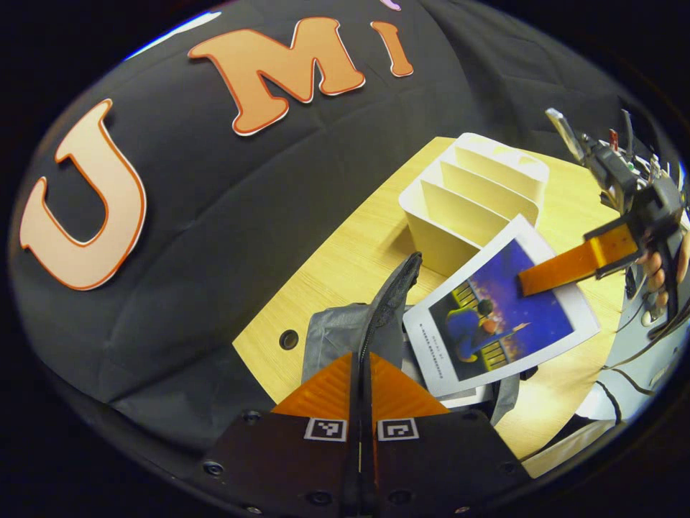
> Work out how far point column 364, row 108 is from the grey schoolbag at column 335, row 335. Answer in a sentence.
The distance is about 61.5 centimeters.
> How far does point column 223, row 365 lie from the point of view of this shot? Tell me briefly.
About 51.3 centimeters.
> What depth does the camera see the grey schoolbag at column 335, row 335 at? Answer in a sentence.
Its depth is about 42.6 centimeters.
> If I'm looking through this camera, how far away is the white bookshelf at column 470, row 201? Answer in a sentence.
It's about 35.5 centimeters away.
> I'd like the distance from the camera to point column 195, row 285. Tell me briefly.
Estimated at 38.0 centimeters.
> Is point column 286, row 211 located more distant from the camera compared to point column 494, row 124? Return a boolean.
False
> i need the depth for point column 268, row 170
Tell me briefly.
Roughly 39.8 centimeters from the viewpoint.
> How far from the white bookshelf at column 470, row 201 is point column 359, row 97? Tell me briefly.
Roughly 39.8 centimeters.
